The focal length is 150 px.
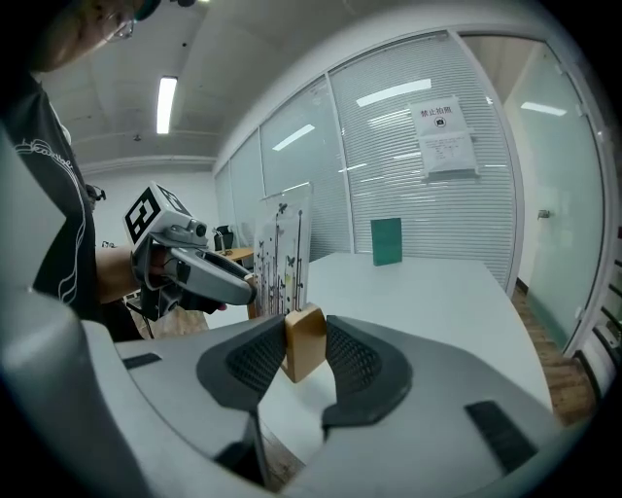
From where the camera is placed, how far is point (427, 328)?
291 millimetres

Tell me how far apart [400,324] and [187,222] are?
0.518m

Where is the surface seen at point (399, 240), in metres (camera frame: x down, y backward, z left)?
(-0.021, -0.760, -0.521)

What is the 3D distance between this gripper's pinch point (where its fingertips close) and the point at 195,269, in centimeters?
11.0

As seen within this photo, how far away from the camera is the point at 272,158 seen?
1.569 meters

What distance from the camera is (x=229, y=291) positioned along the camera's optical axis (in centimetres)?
13.5

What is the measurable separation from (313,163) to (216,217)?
10.201ft

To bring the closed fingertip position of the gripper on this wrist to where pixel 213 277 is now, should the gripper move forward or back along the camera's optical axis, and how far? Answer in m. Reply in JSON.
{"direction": "forward", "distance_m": 0.022}

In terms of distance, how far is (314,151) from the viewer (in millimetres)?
1188

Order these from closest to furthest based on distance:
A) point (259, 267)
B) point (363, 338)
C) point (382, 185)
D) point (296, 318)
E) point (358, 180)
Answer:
point (363, 338)
point (296, 318)
point (259, 267)
point (382, 185)
point (358, 180)

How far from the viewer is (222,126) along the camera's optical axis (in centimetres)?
244.3

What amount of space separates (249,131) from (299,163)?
1284 millimetres

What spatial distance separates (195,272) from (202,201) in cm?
398.3

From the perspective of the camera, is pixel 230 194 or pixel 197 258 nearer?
pixel 197 258

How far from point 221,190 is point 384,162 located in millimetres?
3288

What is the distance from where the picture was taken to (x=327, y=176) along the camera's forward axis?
116.4 cm

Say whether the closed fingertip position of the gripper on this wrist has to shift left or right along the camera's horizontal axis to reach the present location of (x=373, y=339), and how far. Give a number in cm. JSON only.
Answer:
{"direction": "right", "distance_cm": 4.2}

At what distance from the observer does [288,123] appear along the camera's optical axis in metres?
1.312

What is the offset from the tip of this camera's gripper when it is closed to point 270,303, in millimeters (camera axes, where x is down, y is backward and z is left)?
(-1, -15, 26)

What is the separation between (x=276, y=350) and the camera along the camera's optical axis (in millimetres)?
94

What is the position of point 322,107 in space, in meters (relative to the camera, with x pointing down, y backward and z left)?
(-1.218, -1.024, -0.121)

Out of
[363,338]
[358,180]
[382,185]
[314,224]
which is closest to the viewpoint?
[363,338]

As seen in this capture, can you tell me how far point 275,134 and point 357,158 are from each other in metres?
1.107

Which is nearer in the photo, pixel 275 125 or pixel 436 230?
pixel 436 230

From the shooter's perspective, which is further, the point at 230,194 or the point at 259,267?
the point at 230,194

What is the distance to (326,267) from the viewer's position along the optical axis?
89.4 centimetres

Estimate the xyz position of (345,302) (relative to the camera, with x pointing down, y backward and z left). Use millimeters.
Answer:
(209, -504, -134)
